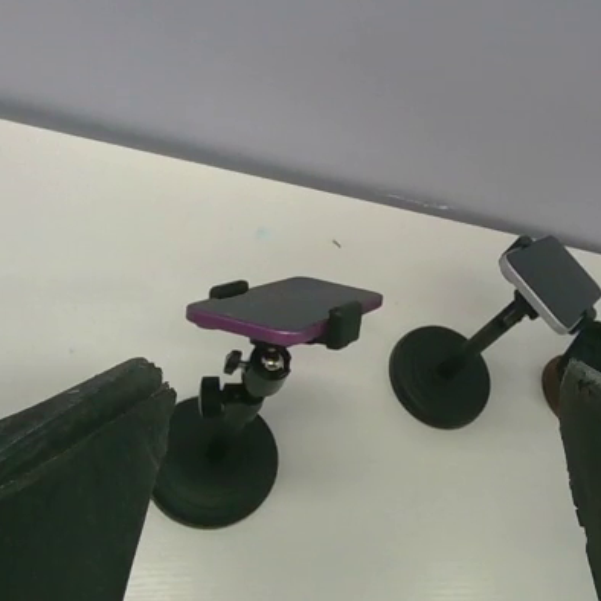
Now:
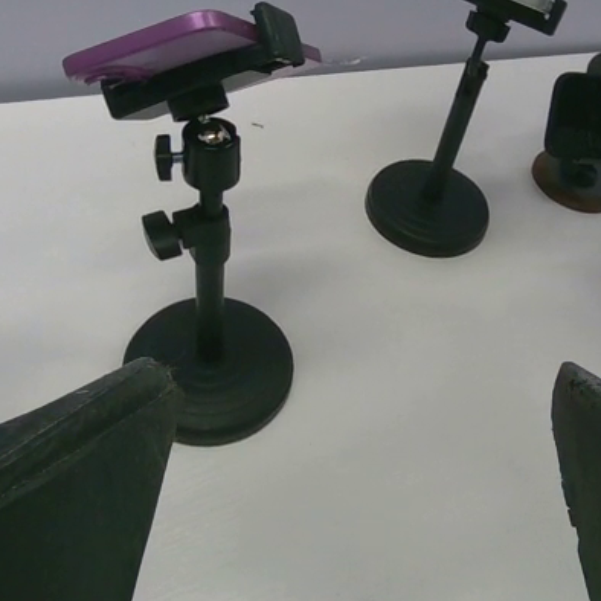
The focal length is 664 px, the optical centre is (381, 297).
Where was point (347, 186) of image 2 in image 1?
[382, 330]
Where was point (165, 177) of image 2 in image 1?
[228, 372]
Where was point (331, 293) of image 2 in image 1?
[330, 426]
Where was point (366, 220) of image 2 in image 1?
[386, 369]
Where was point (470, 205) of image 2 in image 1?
[474, 391]
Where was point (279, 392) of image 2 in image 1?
[260, 496]
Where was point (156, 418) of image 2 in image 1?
on the gripper
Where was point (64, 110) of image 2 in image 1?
[189, 176]
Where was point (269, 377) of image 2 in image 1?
[251, 488]
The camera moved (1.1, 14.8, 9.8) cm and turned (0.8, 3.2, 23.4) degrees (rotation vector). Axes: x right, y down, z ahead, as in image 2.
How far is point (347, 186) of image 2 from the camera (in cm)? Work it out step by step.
Match in image 1: (382, 330)
Lens distortion: small
Without the rotation = (382, 330) rotated by (-0.8, -3.2, -23.4) degrees = (361, 343)
Disparity in y = 343 - 186 = 157 px
Pixels from centre = 343 - 297 = 46 px
Depth = (focal length × move down - pixels from centre × move ahead) / disparity = (664 × 14.8 - 46 × 9.8) / 157 = (9827.2 - 450.8) / 157 = 9376.4 / 157 = 59.7 cm
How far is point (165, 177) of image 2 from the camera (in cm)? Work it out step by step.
Match in image 1: (228, 372)
Lens distortion: small
Without the rotation = (228, 372) rotated by (-0.8, -3.2, -23.4) degrees = (234, 445)
Disparity in y = 445 - 177 = 268 px
Pixels from centre = 445 - 297 = 148 px
Depth = (focal length × move down - pixels from centre × move ahead) / disparity = (664 × 14.8 - 148 × 9.8) / 268 = (9827.2 - 1450.4) / 268 = 8376.8 / 268 = 31.3 cm
